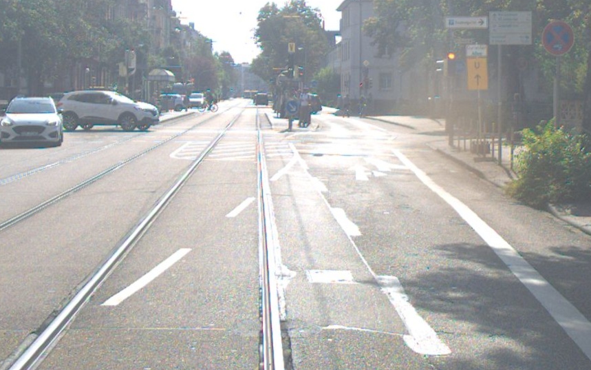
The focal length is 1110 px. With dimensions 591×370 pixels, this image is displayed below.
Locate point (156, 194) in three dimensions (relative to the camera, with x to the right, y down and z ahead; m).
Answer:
(-2.15, 0.13, 17.30)

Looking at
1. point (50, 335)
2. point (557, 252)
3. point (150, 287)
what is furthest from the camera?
point (557, 252)

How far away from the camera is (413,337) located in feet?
23.5

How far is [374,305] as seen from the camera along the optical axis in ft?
27.0

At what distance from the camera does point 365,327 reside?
7.59 m

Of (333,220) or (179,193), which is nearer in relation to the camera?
(333,220)

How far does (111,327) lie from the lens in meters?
7.52

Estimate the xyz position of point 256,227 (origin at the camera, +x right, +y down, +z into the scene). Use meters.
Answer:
(-0.46, 0.46, 13.15)

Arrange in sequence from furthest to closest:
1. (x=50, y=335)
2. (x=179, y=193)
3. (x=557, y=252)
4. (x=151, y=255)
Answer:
(x=179, y=193) > (x=557, y=252) > (x=151, y=255) > (x=50, y=335)

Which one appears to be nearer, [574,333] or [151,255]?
[574,333]

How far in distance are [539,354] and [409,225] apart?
690 cm

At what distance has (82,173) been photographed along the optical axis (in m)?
21.9

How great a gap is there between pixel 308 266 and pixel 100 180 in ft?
34.9

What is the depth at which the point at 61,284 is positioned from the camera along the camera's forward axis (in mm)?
9172

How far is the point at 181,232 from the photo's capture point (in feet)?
41.5

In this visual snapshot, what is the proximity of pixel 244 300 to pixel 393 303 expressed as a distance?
43.9 inches

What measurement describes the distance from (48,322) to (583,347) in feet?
11.7

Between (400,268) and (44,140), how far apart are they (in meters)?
25.1

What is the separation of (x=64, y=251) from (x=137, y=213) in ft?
11.8

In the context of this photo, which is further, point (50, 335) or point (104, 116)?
point (104, 116)

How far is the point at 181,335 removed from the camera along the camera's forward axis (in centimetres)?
735

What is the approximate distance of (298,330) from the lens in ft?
24.4

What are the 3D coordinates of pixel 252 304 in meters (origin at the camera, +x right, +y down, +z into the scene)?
(-0.31, 0.83, 8.24)
